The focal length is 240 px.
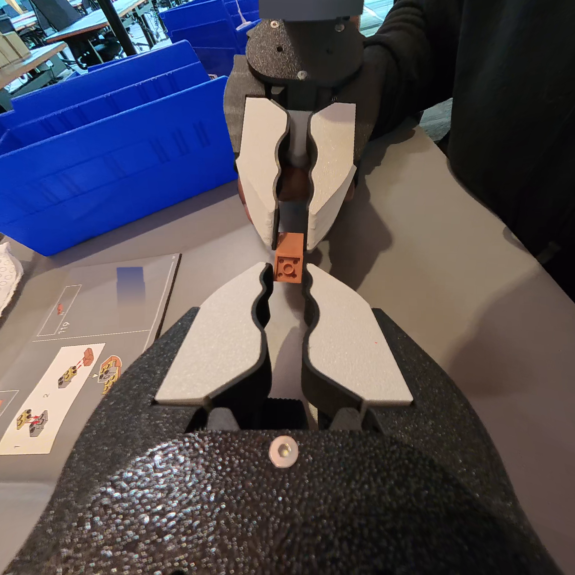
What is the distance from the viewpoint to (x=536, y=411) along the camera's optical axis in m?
0.13

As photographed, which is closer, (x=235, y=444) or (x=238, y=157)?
(x=235, y=444)

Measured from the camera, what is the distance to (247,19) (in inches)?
27.27

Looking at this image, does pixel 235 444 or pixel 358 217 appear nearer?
pixel 235 444

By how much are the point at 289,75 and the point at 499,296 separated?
203 mm

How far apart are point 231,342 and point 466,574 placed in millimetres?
67

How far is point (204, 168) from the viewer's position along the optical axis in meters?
0.28

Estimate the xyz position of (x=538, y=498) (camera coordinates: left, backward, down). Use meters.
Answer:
(-0.120, -0.116, 0.101)

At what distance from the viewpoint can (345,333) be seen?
0.08 metres

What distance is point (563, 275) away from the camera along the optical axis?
16.6cm

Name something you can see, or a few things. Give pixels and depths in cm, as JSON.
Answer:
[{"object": "open instruction booklet", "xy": [93, 326], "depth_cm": 21.4}, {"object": "grey table", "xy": [451, 326], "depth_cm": 16.6}, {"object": "small orange-brown brick", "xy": [288, 264], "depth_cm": 13.5}]

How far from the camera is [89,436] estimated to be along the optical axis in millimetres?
55

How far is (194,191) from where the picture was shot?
29.9 centimetres

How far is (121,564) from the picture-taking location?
36 millimetres

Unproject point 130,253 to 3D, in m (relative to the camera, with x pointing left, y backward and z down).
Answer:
(0.173, -0.264, -0.037)

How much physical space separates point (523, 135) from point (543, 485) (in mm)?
217

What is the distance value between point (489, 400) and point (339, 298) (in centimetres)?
12.1

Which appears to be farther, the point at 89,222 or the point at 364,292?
the point at 89,222
